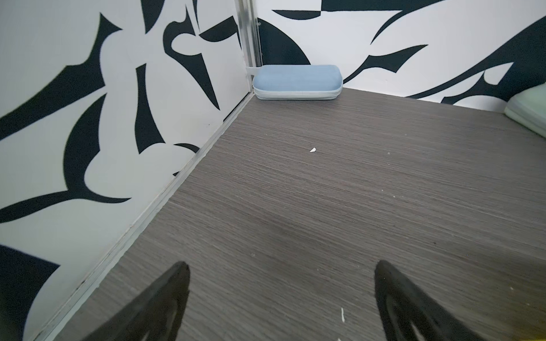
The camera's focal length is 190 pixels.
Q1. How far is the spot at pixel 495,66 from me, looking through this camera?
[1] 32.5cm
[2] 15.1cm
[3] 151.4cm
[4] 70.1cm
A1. [1]

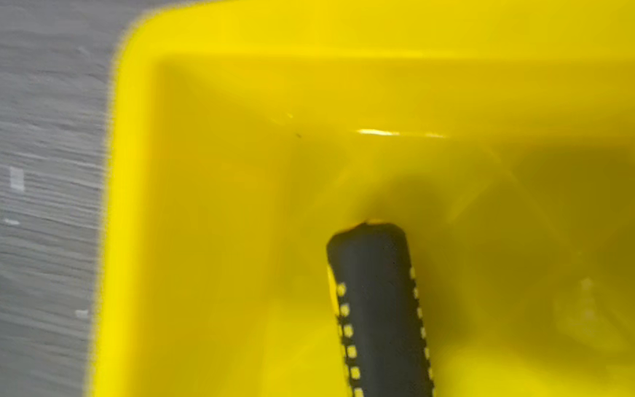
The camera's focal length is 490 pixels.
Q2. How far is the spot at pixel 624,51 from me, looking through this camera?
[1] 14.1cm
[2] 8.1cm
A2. [2]

